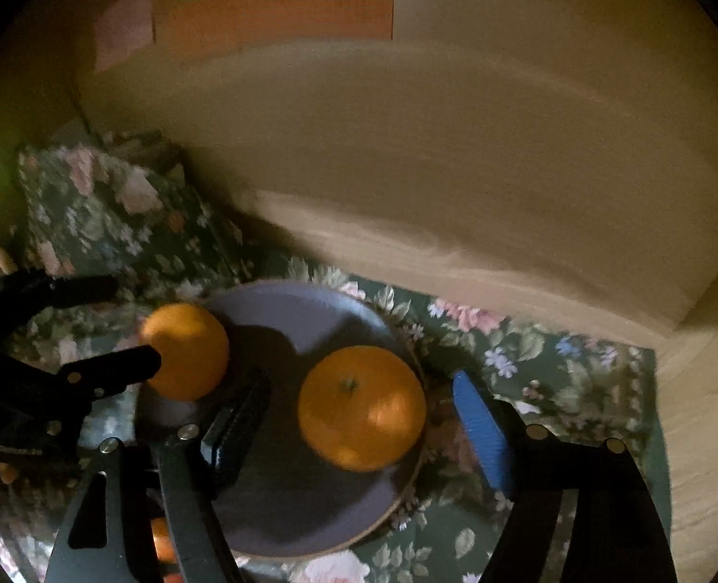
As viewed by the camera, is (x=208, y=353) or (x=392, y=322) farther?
(x=392, y=322)

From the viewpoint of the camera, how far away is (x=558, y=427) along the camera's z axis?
16.7cm

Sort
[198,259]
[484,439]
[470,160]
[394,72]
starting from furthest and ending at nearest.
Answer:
[198,259] → [470,160] → [394,72] → [484,439]

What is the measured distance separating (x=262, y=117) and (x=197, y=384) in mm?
201

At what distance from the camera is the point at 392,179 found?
20.4 centimetres

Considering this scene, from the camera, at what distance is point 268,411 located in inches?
6.83

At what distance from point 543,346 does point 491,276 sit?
76mm

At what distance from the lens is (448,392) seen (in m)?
0.193

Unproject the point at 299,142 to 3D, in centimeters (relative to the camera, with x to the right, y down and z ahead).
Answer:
(-4.6, -11.5, 20.7)

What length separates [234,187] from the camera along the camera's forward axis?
0.261 metres

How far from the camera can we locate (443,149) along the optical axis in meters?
0.175

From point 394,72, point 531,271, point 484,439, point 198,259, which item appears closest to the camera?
point 484,439

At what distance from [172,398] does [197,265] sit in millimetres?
133

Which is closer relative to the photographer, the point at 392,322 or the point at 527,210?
the point at 527,210

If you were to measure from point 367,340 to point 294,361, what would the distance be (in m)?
0.052

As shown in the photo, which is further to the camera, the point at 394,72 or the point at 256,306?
the point at 256,306

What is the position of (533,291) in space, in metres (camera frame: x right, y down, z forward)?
(0.145, -0.001, 0.218)

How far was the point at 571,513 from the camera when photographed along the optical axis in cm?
11.6

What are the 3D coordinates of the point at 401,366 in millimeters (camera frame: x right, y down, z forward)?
(21, 37, 144)

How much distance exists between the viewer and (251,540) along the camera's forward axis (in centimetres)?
10.9

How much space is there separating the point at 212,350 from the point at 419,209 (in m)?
0.171

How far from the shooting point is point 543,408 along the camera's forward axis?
17.7cm
